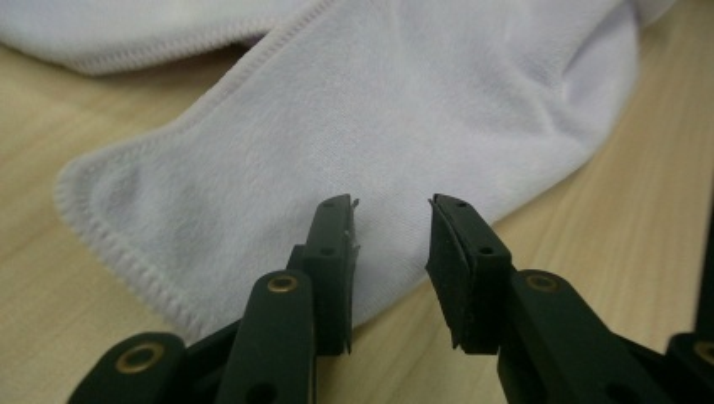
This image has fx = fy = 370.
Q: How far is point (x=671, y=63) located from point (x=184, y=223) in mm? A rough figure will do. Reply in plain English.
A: Point (x=671, y=63) and point (x=184, y=223) are 325 millimetres apart.
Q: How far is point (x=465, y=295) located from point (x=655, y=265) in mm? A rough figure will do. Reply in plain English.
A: Point (x=465, y=295) and point (x=655, y=265) are 151 millimetres apart.
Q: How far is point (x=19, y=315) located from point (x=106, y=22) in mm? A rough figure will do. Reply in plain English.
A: Point (x=19, y=315) and point (x=106, y=22) are 112 millimetres apart.
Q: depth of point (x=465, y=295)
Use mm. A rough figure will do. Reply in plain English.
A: The range from the camera to point (x=465, y=295) is 71 millimetres.
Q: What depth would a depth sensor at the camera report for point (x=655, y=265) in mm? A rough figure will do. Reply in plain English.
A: The camera depth at point (x=655, y=265) is 167 millimetres.
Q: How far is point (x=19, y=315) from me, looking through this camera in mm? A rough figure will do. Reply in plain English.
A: The depth of point (x=19, y=315) is 106 millimetres.
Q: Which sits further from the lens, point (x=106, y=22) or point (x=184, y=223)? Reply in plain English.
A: Of point (x=184, y=223) and point (x=106, y=22), the one farther from the camera is point (x=106, y=22).
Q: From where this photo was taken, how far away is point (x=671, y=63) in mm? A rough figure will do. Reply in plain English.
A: Along the camera's viewing axis, point (x=671, y=63) is 254 millimetres out.
